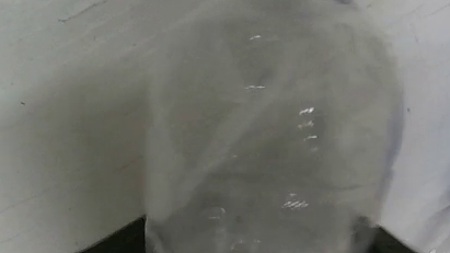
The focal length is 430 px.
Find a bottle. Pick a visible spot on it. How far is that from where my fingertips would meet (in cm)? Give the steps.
Where the fingertips would meet: at (255, 225), depth ≈ 14.9 cm
Bottle: at (275, 101), depth ≈ 13.1 cm
Ahead = object depth − fingertip depth = 13.1 − 14.9 = -1.8 cm
Right of the fingertips ≈ 0.7 cm
Down from the fingertips ≈ -4.0 cm
Straight-line distance = √(ahead² + right² + down²) = √((-1.8)² + 0.7² + (-4.0)²) = 4.4 cm
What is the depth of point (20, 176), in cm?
13.0
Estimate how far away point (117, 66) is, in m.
0.12
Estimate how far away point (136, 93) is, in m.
0.13
